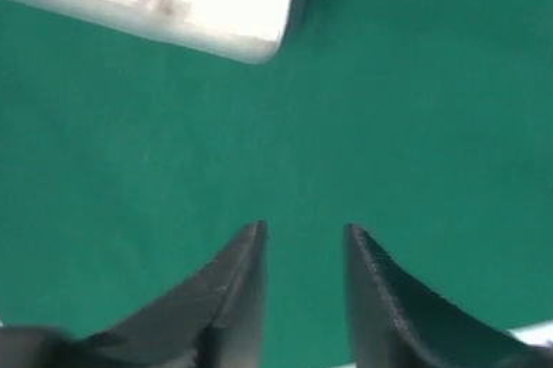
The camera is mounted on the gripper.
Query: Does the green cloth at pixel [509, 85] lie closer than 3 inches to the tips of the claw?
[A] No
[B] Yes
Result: A
